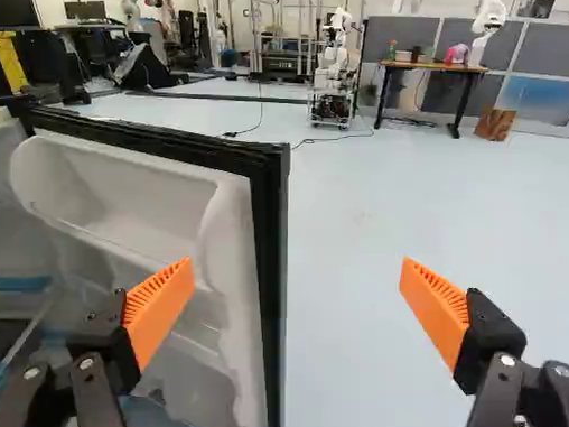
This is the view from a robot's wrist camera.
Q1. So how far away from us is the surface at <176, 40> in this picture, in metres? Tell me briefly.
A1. The estimated depth of the surface at <176, 40> from the camera is 7.300 m.

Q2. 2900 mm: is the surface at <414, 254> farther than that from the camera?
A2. no

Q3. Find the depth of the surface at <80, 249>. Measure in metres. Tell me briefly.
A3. The camera sees the surface at <80, 249> at a depth of 0.515 m.

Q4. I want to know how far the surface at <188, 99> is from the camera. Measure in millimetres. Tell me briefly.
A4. The surface at <188, 99> sits 4288 mm from the camera.

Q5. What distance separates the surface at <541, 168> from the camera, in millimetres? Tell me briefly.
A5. The estimated depth of the surface at <541, 168> from the camera is 2273 mm.

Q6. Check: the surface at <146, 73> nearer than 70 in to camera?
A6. no

